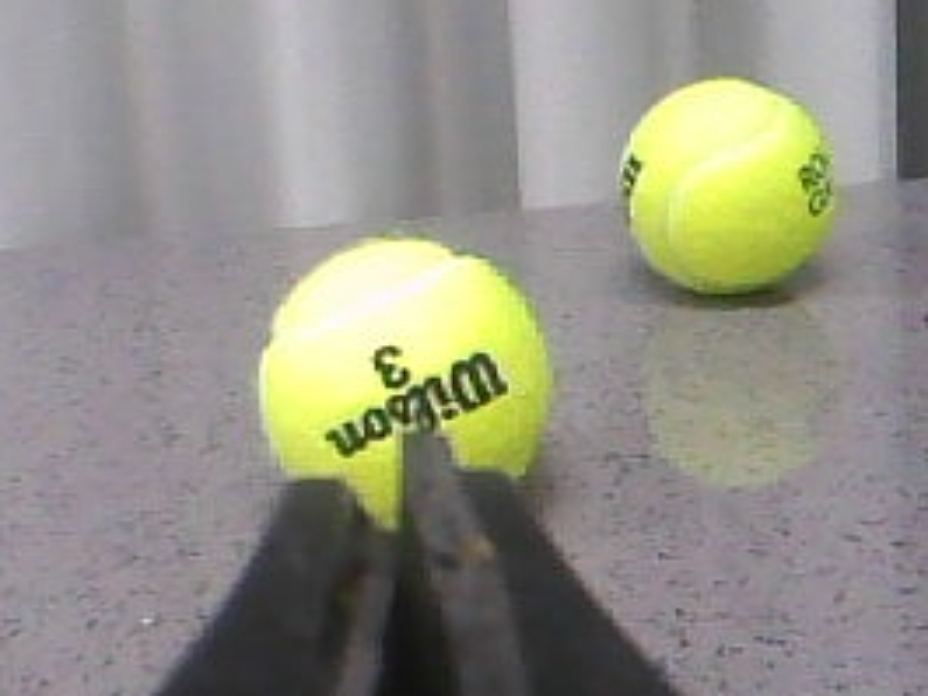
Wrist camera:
Q1. Please report the distance between the lens and the tennis ball seen at 723,169. I need it in centimeters.
A1. 51.4 cm

Q2. To pick up the tennis ball seen at 723,169, how wide is it across (centimeters)?
A2. 6.2 cm

